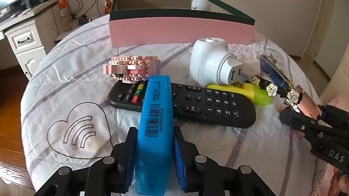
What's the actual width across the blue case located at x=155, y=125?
2.4 centimeters.
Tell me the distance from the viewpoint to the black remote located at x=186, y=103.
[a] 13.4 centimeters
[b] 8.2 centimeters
[a] 13.4 centimeters
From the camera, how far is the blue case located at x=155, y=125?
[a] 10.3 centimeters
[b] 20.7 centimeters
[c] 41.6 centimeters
[a] 10.3 centimeters
